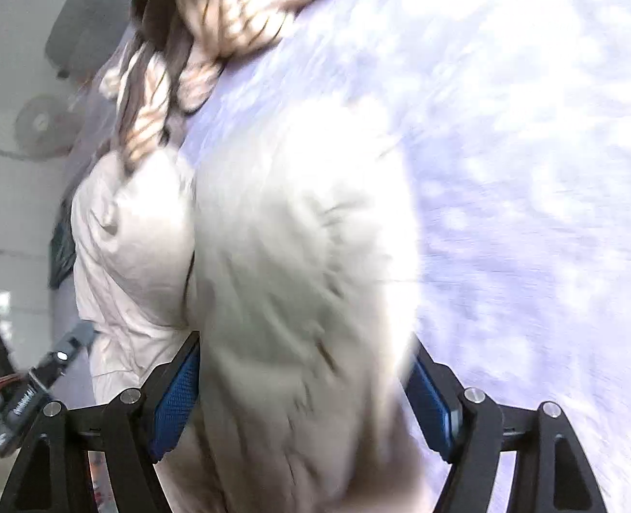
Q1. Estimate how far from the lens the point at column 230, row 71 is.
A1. 27 cm.

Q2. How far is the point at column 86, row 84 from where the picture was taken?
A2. It's 103 cm away.

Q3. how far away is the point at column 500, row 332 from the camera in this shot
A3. I'd say 12 cm.

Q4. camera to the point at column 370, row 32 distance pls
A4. Approximately 16 cm.

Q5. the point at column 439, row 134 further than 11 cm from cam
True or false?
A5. True.

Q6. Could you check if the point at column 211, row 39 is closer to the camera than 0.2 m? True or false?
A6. False.

